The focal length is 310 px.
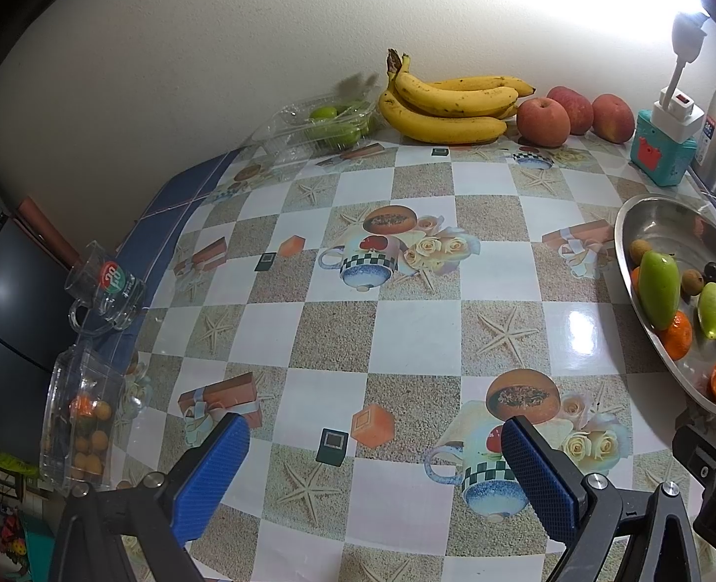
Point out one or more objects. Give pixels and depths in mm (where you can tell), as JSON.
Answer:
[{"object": "glossy checkered tablecloth", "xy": [417, 334], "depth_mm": 221}, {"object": "round steel tray", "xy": [630, 215]}]

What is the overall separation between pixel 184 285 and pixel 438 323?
307mm

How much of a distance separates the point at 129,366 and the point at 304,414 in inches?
10.56

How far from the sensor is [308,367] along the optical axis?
230 millimetres

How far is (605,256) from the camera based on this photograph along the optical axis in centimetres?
20.9

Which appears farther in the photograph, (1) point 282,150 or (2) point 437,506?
(1) point 282,150

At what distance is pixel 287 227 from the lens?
33.7 centimetres

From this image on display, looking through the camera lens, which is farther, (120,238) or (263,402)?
(120,238)

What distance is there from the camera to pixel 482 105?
306mm

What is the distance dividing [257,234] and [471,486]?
0.33 metres

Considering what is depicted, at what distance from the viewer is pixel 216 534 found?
6.53 inches

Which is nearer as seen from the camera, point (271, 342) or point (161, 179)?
point (271, 342)

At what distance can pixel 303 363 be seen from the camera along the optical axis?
234mm

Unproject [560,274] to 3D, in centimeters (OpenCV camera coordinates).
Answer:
(16.8, -1.8, 21.4)

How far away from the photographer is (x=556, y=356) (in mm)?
180

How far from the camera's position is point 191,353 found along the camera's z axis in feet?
0.90

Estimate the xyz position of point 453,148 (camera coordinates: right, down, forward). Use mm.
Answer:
(118, -185, 346)

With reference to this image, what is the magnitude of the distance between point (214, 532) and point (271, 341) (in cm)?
17.6
